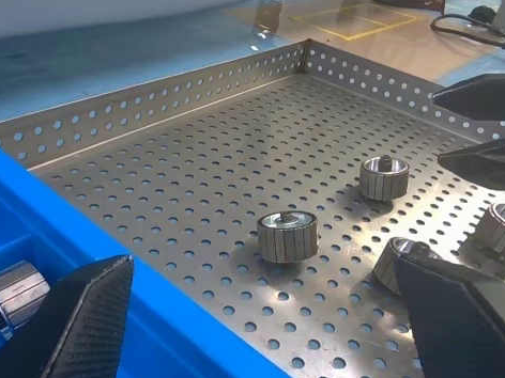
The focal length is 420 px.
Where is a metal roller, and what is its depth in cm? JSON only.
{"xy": [287, 234], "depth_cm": 23.7}
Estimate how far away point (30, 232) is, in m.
0.188
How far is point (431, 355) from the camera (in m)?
0.086
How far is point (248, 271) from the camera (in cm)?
24.7
